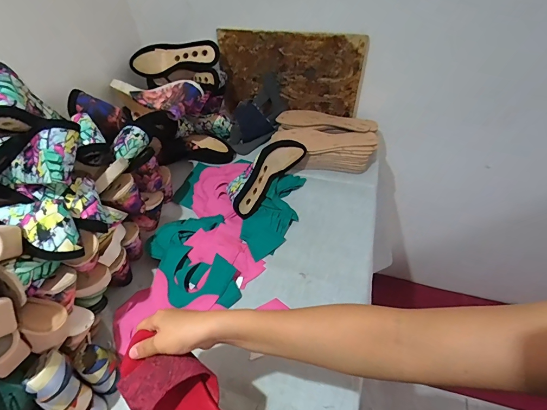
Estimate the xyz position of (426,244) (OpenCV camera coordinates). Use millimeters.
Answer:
(553, 146, 1257)

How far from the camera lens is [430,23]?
0.488 m

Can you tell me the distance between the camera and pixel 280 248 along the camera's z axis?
69.1 cm

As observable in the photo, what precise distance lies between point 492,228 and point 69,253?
4.023 feet

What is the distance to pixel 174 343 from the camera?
1.195 feet

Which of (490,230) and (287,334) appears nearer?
(287,334)

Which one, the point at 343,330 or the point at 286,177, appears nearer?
the point at 343,330

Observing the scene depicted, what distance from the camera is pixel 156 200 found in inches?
27.40

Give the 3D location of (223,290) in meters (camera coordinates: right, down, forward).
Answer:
(-0.098, 0.164, 0.621)

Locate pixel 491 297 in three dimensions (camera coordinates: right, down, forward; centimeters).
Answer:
(86.7, 37.1, 139.7)

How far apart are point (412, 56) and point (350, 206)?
12.67 inches

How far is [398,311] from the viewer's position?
35.1 centimetres

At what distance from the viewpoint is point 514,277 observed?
1.291 m

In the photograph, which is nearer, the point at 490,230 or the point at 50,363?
the point at 50,363

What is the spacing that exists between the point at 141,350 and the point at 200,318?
8.8 centimetres

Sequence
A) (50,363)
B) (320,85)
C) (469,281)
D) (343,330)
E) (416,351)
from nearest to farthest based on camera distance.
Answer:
(416,351), (343,330), (50,363), (320,85), (469,281)

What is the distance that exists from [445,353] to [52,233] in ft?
1.607

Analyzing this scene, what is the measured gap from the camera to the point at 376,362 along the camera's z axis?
0.340 metres

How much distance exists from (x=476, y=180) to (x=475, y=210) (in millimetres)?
139

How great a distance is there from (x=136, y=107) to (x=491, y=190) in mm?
1031

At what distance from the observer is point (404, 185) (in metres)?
1.085

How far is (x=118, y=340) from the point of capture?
22.62 inches

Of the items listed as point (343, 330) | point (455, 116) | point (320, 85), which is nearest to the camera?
point (343, 330)
